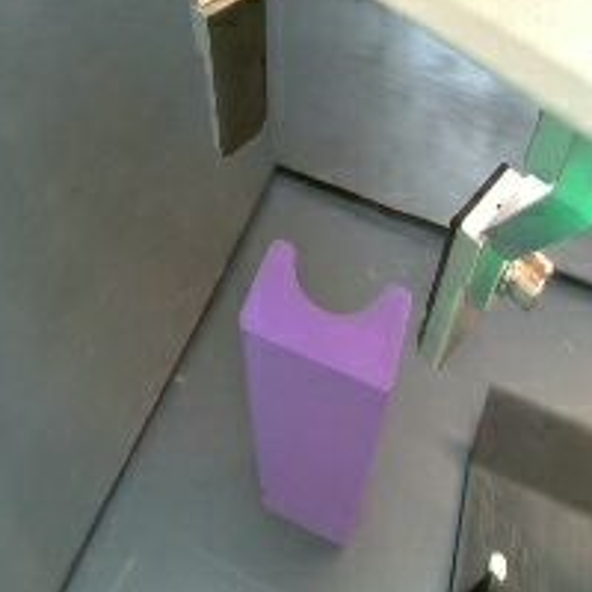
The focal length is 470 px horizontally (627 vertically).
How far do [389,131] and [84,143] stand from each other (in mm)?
237

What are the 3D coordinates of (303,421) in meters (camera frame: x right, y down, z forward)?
(0.003, 0.041, 0.198)

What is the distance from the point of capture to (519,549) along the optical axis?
27.2 cm

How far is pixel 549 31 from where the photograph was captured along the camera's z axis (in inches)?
2.58

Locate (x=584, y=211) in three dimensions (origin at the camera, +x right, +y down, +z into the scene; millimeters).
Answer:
(57, -12, 91)

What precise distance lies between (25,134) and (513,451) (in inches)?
13.07

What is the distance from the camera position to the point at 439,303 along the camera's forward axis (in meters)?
0.127

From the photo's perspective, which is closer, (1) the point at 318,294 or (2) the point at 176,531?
(2) the point at 176,531

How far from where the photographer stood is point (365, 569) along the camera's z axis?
0.273 metres

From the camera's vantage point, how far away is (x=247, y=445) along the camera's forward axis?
309 millimetres

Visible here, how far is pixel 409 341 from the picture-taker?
348mm

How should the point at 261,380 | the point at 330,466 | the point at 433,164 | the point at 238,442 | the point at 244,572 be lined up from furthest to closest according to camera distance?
the point at 433,164 → the point at 238,442 → the point at 244,572 → the point at 330,466 → the point at 261,380

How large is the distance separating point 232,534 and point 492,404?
0.174 metres

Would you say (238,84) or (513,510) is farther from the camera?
(513,510)

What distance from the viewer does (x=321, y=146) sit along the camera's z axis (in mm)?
411

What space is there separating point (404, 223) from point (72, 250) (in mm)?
261

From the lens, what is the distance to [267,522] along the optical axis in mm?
286

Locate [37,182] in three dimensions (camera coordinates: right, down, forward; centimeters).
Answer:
(-15.5, -5.1, 27.7)

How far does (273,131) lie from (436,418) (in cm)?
23.4

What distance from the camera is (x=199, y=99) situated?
1.217 ft

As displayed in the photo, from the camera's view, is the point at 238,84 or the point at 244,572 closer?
the point at 238,84

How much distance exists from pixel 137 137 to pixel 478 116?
26.4cm

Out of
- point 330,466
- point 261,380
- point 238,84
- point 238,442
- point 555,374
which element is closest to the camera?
point 238,84
